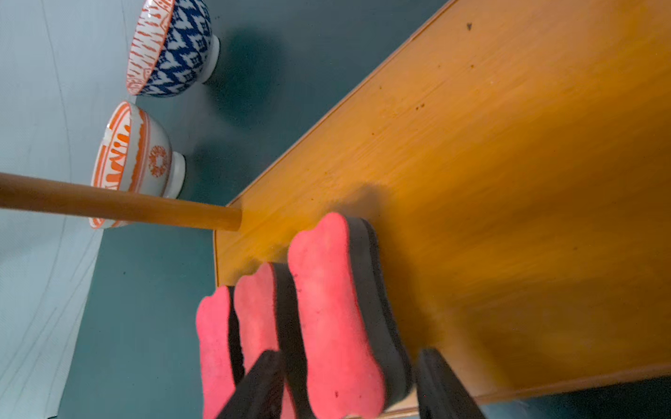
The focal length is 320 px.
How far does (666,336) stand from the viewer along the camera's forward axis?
3.22 inches

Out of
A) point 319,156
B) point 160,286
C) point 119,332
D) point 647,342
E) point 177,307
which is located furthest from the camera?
point 119,332

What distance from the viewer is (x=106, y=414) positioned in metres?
0.347

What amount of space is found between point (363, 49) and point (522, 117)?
0.101 m

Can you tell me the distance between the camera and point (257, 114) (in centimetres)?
24.6

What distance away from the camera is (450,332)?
11.8 cm

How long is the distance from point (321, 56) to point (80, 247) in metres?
0.515

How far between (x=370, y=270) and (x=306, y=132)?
0.105 metres

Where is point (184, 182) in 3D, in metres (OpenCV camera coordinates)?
(-0.151, -0.026, 0.317)

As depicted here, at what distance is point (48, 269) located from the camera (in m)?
0.481

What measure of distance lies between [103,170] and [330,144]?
26.8 centimetres

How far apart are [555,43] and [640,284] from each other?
79 millimetres

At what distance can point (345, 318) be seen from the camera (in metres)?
0.120

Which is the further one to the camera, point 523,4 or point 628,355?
point 523,4

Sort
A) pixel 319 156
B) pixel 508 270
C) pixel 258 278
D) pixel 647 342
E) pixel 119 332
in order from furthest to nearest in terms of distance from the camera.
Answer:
pixel 119 332 → pixel 319 156 → pixel 258 278 → pixel 508 270 → pixel 647 342

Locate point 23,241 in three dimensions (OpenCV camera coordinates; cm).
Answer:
(-44.5, 4.1, 45.8)

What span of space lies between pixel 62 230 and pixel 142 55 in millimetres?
324

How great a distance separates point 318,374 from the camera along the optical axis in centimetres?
12.3

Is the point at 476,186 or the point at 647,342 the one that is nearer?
the point at 647,342

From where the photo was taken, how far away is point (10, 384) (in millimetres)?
474

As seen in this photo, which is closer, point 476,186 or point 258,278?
point 476,186

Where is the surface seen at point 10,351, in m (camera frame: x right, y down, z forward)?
(-0.467, 0.189, 0.468)

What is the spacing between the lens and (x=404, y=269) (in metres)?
0.135
